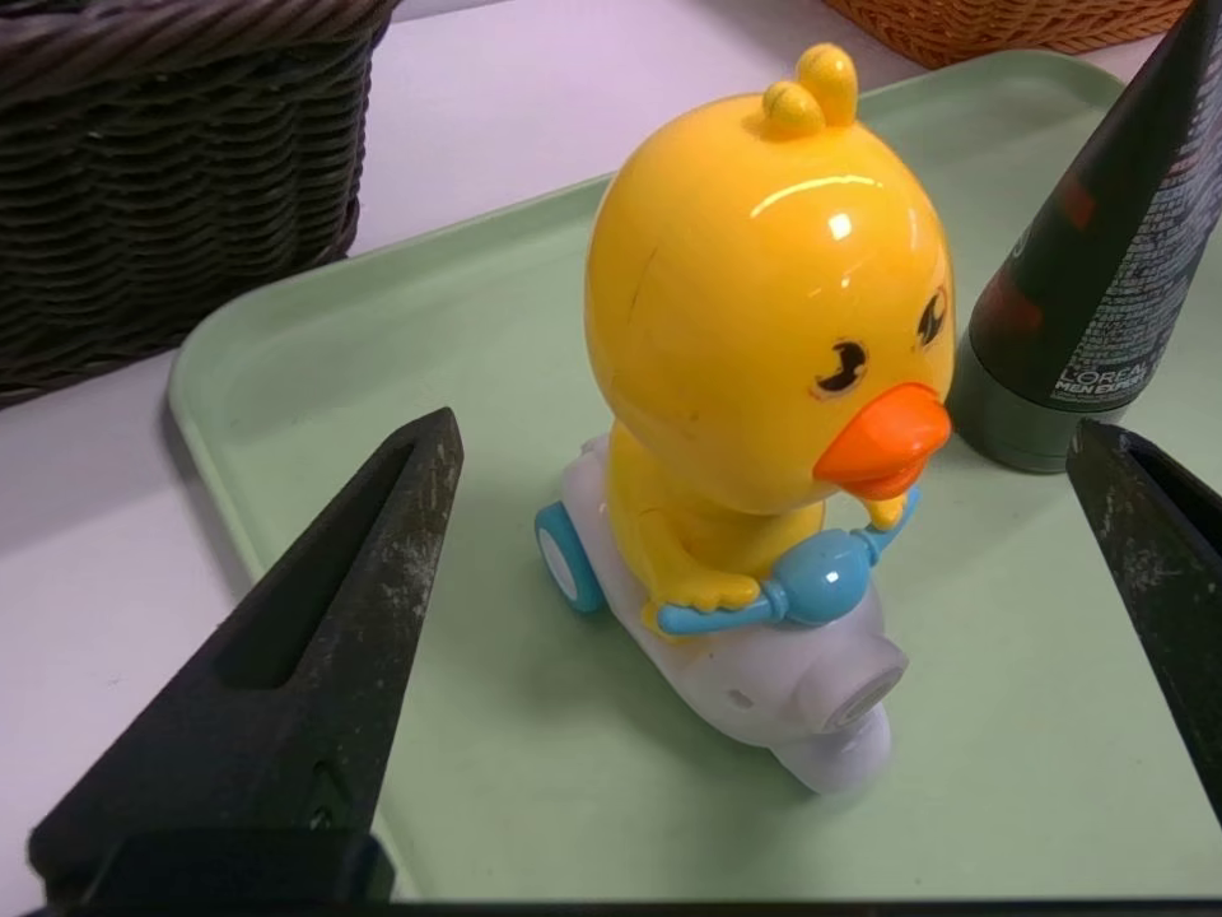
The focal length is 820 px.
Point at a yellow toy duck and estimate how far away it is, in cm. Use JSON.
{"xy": [769, 271], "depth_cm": 9.6}
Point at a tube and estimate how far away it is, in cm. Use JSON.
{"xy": [1074, 313], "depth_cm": 17.9}
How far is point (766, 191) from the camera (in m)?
0.097
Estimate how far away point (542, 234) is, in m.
0.270
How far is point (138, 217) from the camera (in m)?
0.186
